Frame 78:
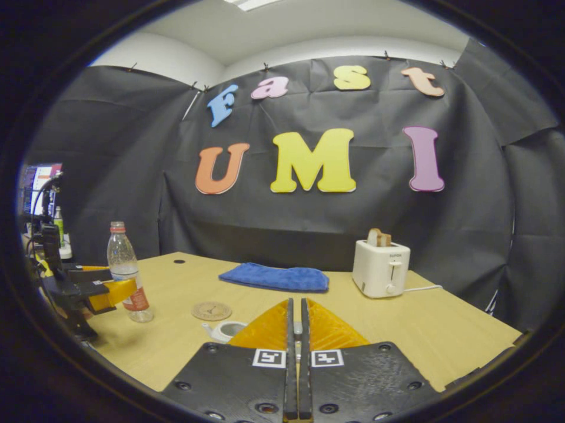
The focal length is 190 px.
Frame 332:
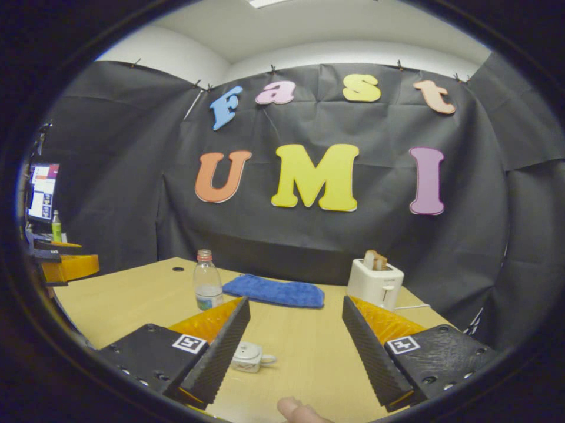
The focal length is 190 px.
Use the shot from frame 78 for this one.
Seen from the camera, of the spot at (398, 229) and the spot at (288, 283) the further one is the spot at (398, 229).
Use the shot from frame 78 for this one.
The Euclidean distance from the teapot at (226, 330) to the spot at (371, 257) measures 42.8 centimeters.
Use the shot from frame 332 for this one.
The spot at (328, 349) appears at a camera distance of 31.8 centimeters.
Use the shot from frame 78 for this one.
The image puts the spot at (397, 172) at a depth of 66.7 centimeters.
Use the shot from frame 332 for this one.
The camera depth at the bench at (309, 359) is 28.1 centimeters.
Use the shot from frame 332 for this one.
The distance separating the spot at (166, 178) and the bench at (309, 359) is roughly 130.0 centimeters.
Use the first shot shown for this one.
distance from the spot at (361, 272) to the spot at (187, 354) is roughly 55.6 centimeters
